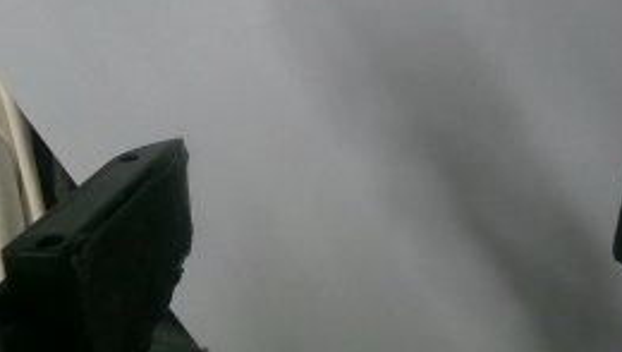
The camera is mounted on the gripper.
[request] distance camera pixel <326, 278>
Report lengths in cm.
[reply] About 16 cm from the camera.
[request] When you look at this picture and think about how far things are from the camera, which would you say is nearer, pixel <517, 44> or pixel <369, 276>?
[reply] That's pixel <517, 44>.
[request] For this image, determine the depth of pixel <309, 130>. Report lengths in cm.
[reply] Looks like 15 cm.
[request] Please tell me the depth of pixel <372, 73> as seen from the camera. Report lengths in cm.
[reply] It's roughly 14 cm from the lens.
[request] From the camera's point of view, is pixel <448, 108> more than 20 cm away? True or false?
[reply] false
